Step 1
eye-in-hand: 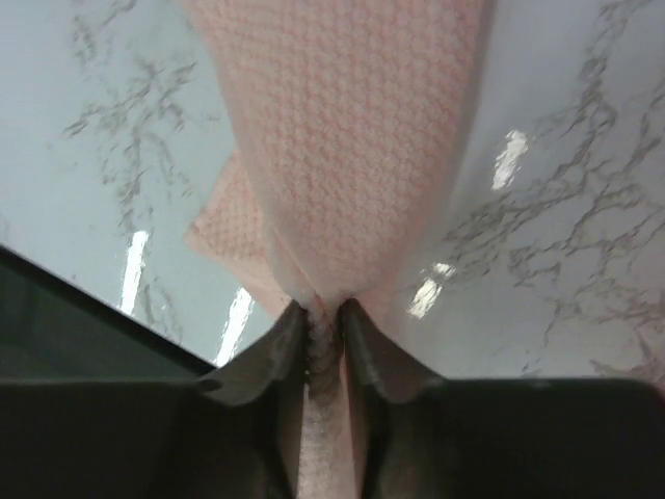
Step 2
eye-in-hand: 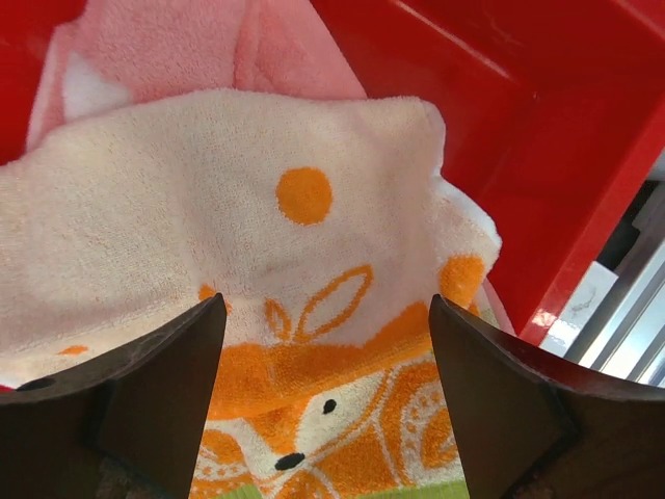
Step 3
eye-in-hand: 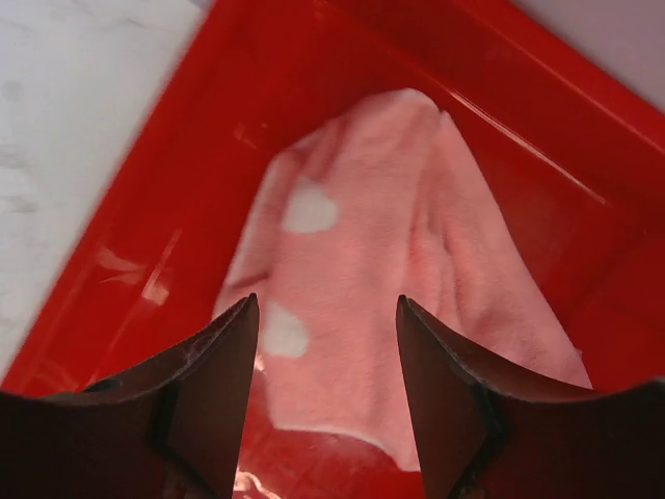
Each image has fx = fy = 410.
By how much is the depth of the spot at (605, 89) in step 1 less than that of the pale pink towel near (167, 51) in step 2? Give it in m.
0.021
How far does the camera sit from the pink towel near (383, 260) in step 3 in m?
0.219
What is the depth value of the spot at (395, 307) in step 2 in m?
0.157
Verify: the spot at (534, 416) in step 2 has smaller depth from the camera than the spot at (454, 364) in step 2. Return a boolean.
True
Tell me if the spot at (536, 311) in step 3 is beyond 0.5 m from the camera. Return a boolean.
False
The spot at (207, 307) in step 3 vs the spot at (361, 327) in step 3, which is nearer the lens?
spot at (361, 327) in step 3
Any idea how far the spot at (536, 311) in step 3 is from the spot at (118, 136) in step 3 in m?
0.289
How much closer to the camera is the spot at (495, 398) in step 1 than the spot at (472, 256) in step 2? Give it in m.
0.112
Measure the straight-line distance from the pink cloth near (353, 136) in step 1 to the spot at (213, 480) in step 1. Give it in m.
0.119
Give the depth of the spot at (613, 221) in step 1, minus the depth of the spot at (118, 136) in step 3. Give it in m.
-0.116
